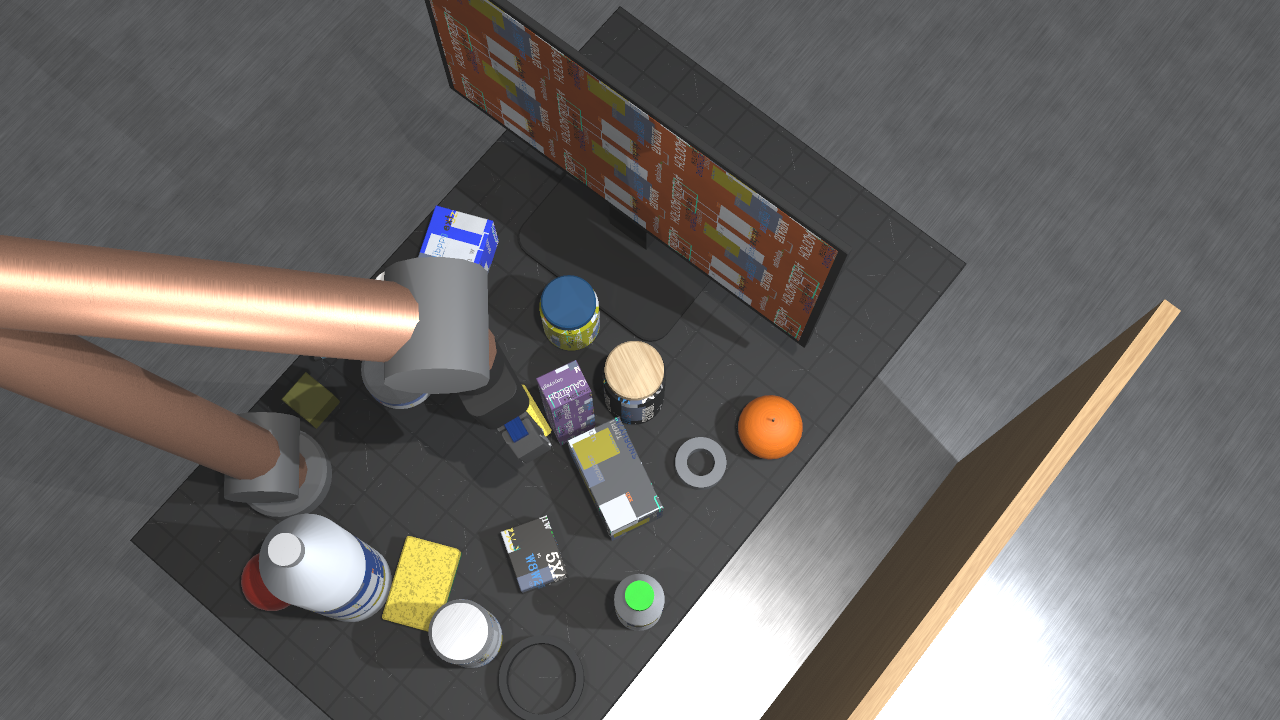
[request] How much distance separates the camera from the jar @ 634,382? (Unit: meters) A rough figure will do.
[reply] 1.5 meters.
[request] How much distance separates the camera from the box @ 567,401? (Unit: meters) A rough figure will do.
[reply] 1.4 meters.
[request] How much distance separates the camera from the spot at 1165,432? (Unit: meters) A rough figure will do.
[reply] 2.3 meters.
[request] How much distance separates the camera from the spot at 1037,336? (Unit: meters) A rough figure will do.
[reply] 2.4 meters.
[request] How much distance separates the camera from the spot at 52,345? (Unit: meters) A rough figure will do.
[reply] 1.0 meters.
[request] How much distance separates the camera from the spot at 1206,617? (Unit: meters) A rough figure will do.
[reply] 2.2 meters.
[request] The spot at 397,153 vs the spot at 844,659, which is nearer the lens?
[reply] The spot at 844,659.
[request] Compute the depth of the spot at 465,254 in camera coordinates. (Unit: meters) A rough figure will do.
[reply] 1.6 meters.
